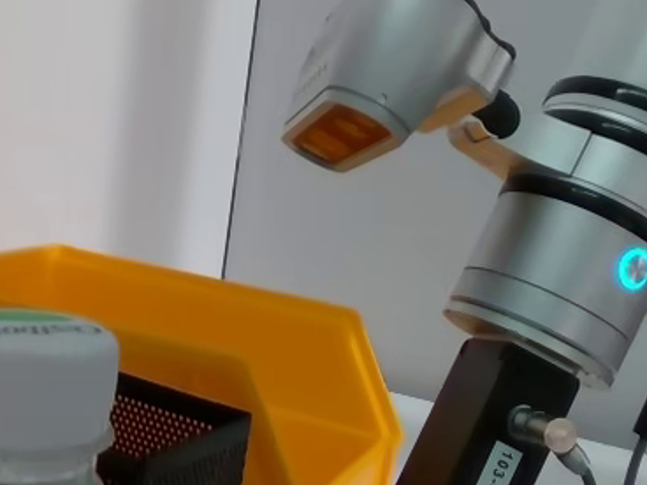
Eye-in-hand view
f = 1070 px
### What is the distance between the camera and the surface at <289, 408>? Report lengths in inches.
It's roughly 21.6 in from the lens.

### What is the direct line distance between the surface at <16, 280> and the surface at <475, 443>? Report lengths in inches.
My estimate is 12.2 in.

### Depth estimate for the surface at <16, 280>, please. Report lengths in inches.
The camera is 22.0 in from the surface at <16, 280>.

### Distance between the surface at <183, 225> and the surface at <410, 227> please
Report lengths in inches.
Somewhere around 7.1 in.

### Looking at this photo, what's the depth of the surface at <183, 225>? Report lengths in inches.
Around 31.9 in.

